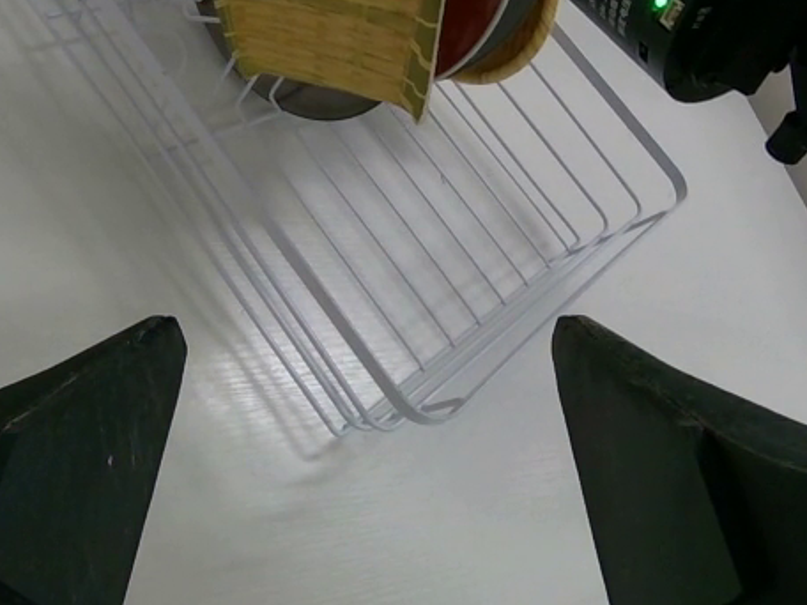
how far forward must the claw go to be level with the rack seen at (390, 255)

That'd be 21.6 centimetres.

